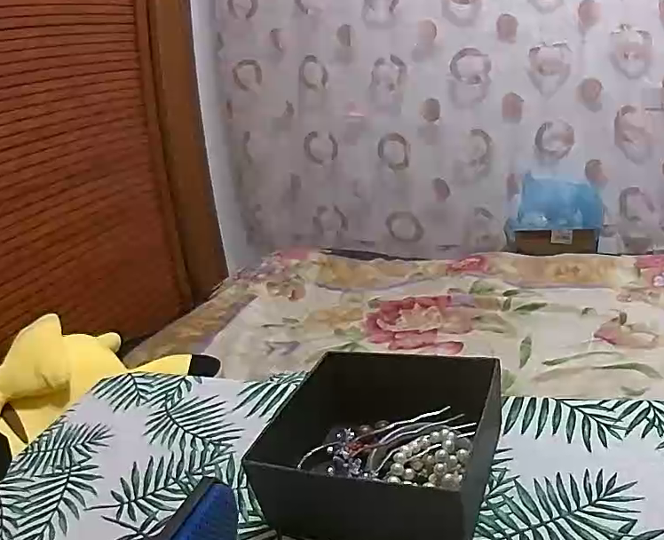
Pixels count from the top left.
If you stretched a string from pixel [367, 255] straight to pixel [185, 271], how long would it be (m)? Number only.
0.54
how much farther is pixel [588, 149] compared to pixel [51, 85]
Use m. Number only.
0.81
Could you estimate how far pixel [11, 111] is from the camera (m)? Number only.
0.98
Which of these is closer to the viewer: pixel [298, 157] or pixel [527, 328]?
pixel [527, 328]
I want to know how far pixel [367, 255] is from the camera. Use m. Number only.
1.64
Give an estimate of the distance between pixel [588, 149] and pixel [11, 111]. Use m. Number only.
1.88
